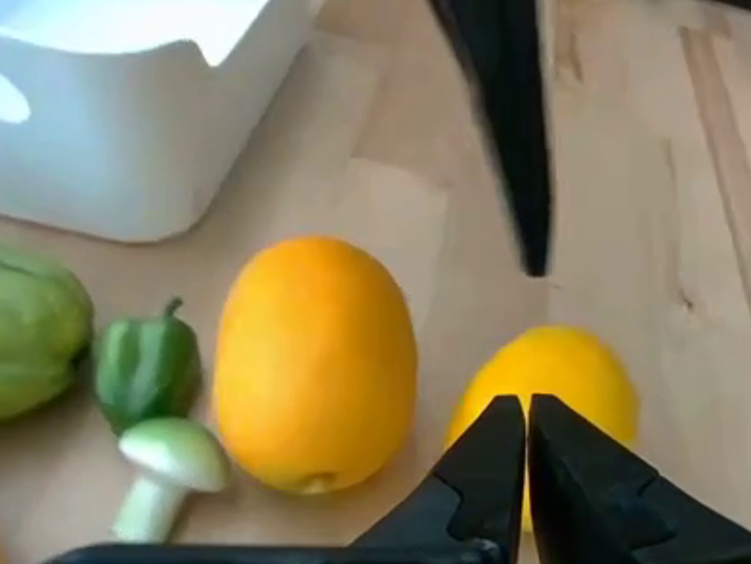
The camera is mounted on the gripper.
Query: If the orange fruit at (560, 364) and the small green pepper at (148, 358) traded places, would the small green pepper at (148, 358) then be on the right or left of the orange fruit at (560, 364) in the photo?
Result: right
Query: Suppose the orange fruit at (560, 364) is moved to where the small green pepper at (148, 358) now sits. Which way does it go in the image, left or right?
Result: left
